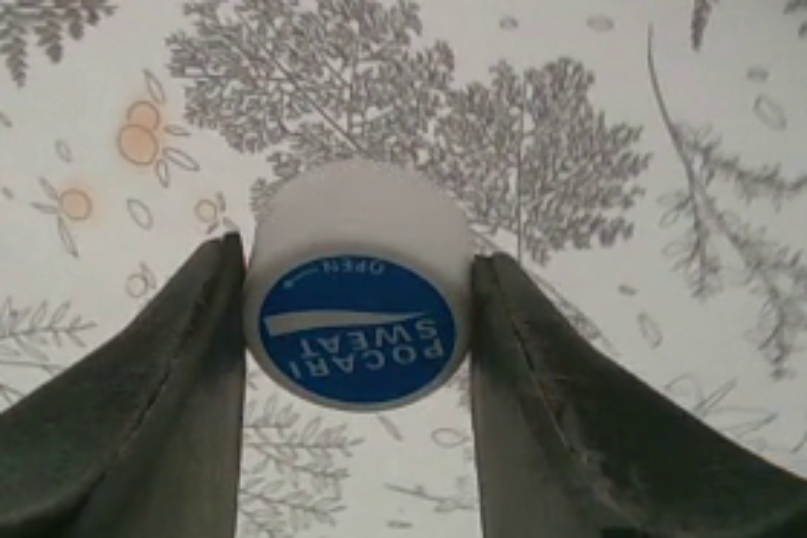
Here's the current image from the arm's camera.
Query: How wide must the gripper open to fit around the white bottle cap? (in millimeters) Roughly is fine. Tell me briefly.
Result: The width across the white bottle cap works out to 26 mm.
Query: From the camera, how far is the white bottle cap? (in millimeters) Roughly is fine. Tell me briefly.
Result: The white bottle cap is at a depth of 129 mm.
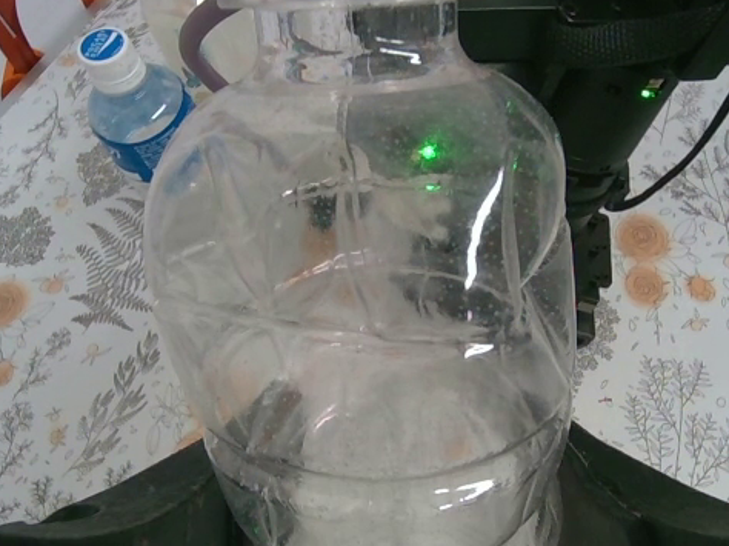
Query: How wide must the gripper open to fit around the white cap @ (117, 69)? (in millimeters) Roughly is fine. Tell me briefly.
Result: The width across the white cap @ (117, 69) works out to 28 mm.
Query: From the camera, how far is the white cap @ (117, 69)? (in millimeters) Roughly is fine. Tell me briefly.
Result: The white cap @ (117, 69) is at a depth of 337 mm.
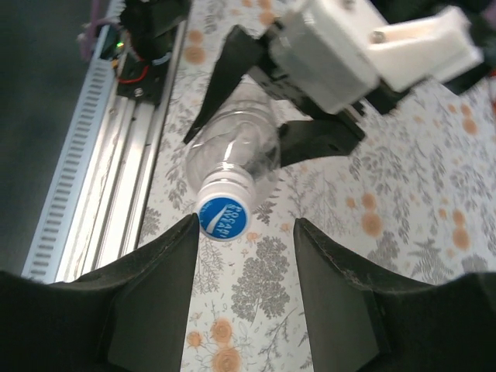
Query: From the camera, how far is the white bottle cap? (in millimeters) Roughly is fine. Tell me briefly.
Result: The white bottle cap is at a depth of 150 mm.
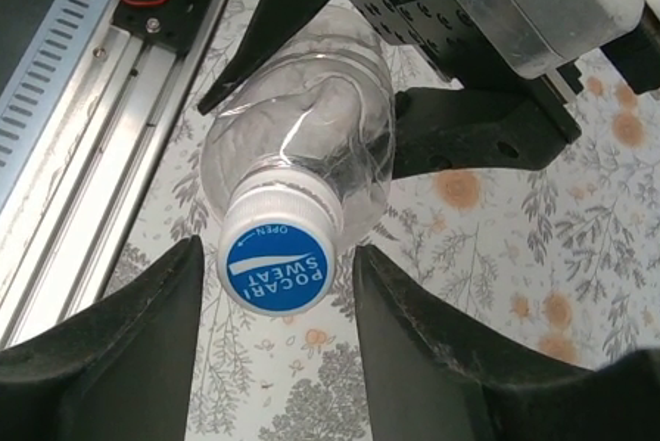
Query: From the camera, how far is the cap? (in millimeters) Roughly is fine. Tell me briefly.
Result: The cap is at a depth of 135 mm.
